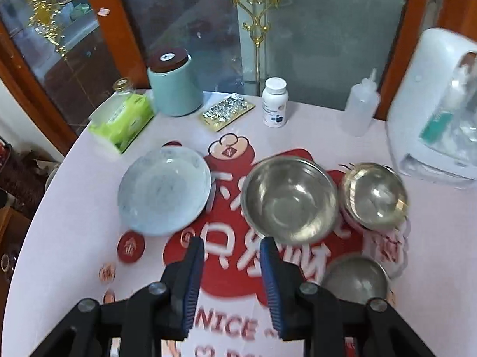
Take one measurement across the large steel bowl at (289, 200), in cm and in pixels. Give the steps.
Actual span ~ 15.2 cm
Opposite edges: (240, 200), (339, 200)
Apparent span = 339 - 240 = 99 px
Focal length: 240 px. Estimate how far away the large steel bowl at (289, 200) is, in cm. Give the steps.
Depth = focal length * actual span / apparent span = 240 * 15.2 / 99 = 36.8 cm
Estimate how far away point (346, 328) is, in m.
0.063
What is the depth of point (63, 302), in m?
0.329
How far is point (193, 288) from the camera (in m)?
0.087
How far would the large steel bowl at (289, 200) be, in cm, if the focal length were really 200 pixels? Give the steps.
Depth = focal length * actual span / apparent span = 200 * 15.2 / 99 = 30.7 cm
